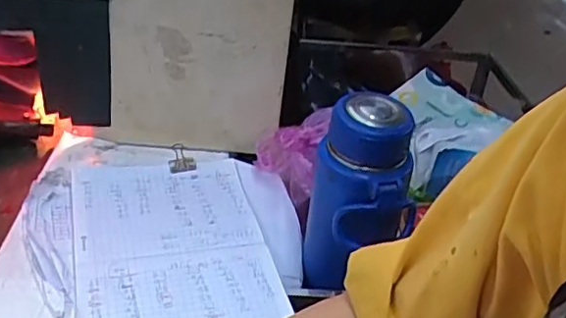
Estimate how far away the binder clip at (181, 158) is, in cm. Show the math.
Edges: (180, 143), (180, 172)
Physical span ≈ 3.8 cm
Span in pixels = 172 - 143 = 29 px
Focal length ≈ 600 px
Distance = focal length · physical span / span in pixels = 600 · 3.8 / 29 = 78.6 cm
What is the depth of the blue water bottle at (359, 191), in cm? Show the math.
Edges: (369, 91), (339, 290)
Physical span ≈ 20.7 cm
Span in pixels = √((369 - 339)² + (290 - 91)²) = 201 px
Distance = focal length · physical span / span in pixels = 600 · 20.7 / 201 = 61.8 cm
